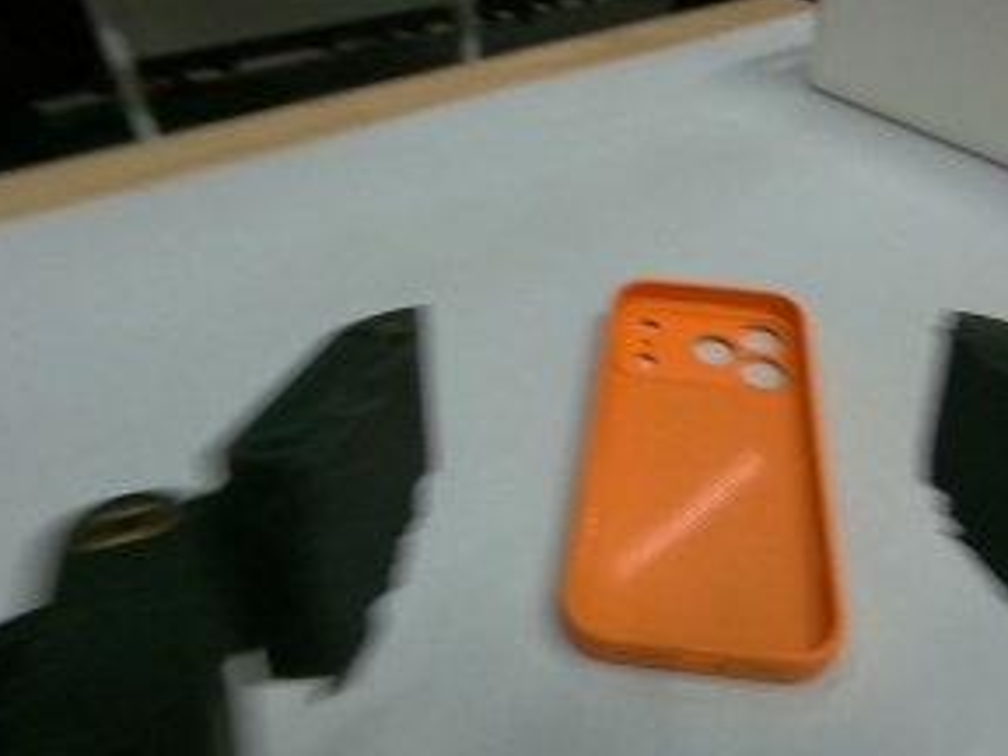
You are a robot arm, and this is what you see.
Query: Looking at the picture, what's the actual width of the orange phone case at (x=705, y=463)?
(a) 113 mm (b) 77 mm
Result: (b)
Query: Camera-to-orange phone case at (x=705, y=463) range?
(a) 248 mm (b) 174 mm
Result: (a)
